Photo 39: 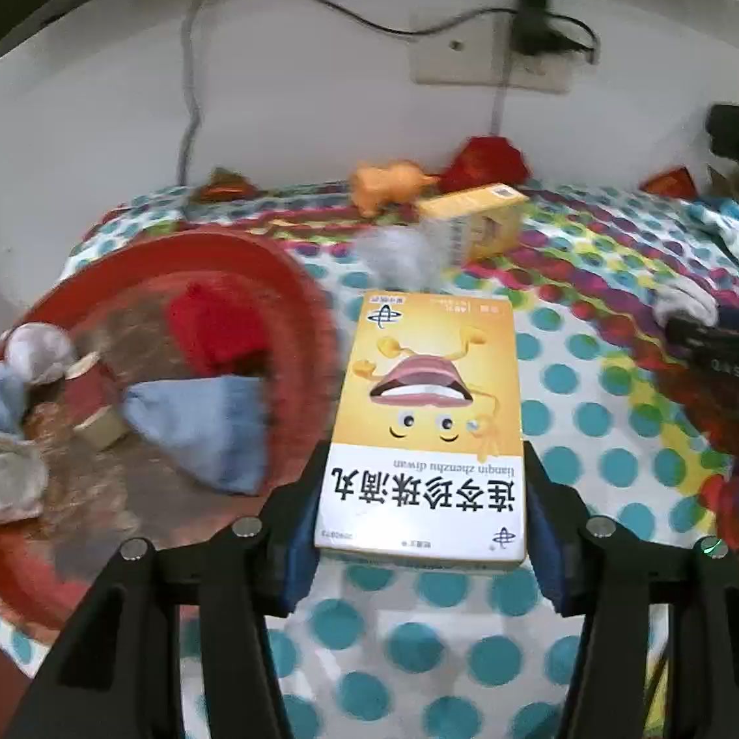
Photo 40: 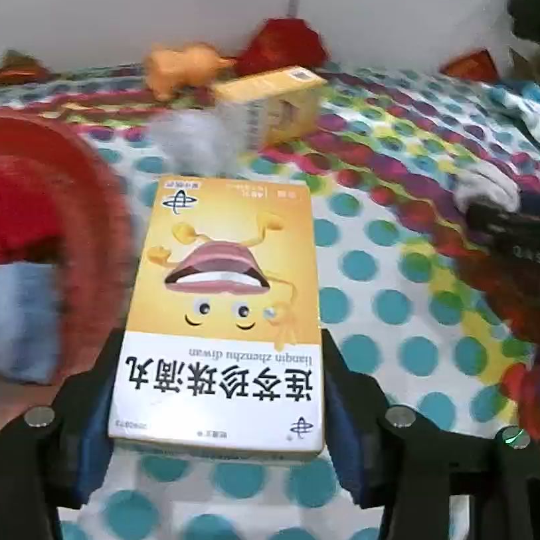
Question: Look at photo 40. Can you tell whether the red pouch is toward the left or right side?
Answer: left

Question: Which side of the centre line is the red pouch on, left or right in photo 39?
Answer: left

